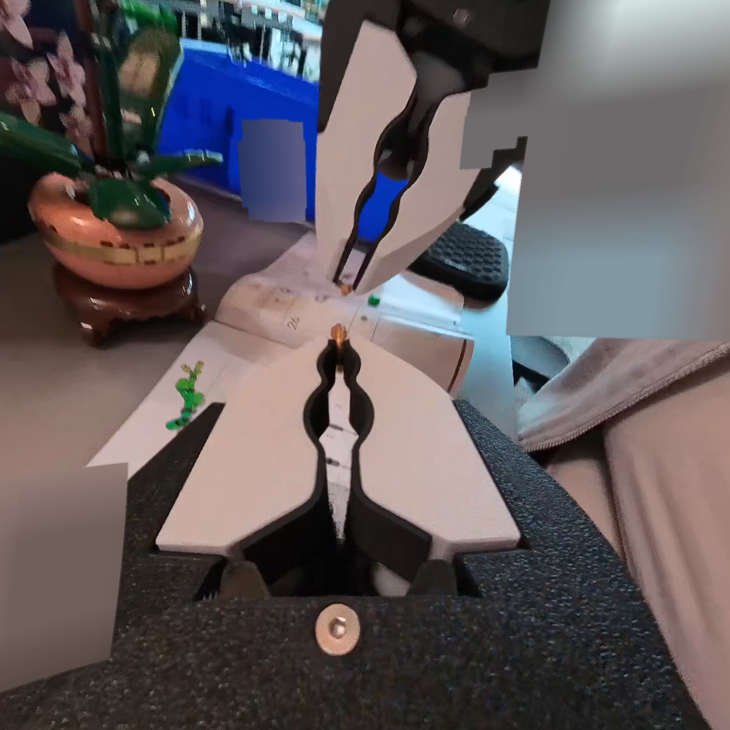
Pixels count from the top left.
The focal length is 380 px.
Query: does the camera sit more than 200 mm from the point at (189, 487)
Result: nope
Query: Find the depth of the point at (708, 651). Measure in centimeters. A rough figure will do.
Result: 15
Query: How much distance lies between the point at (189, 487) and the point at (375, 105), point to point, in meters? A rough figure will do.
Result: 0.15
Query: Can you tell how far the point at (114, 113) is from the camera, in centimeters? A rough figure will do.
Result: 17
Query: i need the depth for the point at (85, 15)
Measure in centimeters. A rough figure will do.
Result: 15
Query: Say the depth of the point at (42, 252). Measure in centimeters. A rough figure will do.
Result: 25
